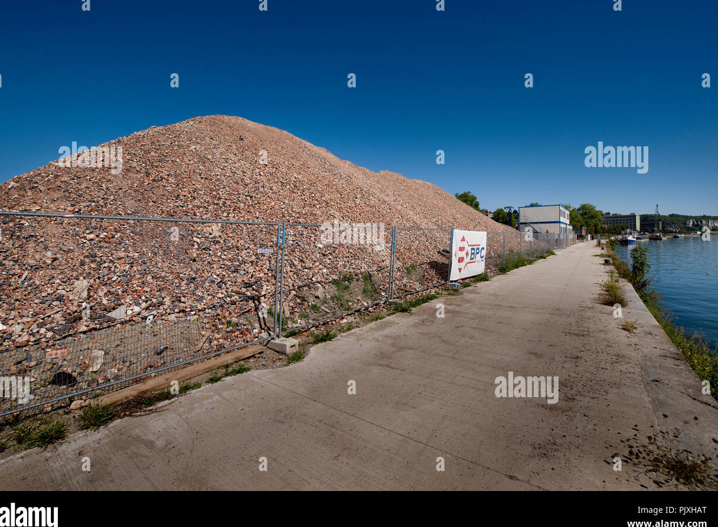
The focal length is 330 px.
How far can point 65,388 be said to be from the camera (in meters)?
4.08

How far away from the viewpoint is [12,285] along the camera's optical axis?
536cm

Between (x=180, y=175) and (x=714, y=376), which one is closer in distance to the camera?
(x=714, y=376)

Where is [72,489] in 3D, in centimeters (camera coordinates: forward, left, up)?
(263, 232, -183)

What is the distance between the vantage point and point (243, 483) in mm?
2709

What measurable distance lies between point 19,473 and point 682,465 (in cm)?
575

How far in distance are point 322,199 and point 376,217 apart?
331 centimetres

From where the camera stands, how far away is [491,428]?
3.54m

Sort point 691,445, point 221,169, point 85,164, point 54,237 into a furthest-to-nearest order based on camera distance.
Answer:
point 221,169
point 85,164
point 54,237
point 691,445

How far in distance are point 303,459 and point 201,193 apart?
33.5ft

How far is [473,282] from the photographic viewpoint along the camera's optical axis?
523 inches

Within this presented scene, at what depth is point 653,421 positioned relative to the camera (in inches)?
145

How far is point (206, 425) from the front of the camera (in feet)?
11.5

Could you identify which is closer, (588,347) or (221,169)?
(588,347)

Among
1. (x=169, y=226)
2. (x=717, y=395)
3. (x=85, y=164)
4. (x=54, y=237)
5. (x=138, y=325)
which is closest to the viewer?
(x=717, y=395)

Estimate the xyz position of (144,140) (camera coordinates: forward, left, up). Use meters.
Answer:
(13.53, 8.93, 5.12)

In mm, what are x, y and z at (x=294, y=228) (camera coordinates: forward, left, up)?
(10712, 2101, 1142)

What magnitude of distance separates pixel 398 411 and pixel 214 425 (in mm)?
2051

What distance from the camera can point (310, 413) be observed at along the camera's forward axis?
3.78 m

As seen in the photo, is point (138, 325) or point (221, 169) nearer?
point (138, 325)

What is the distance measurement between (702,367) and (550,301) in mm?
5071

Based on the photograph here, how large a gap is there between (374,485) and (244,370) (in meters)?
2.91

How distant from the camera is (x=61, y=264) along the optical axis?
608 cm
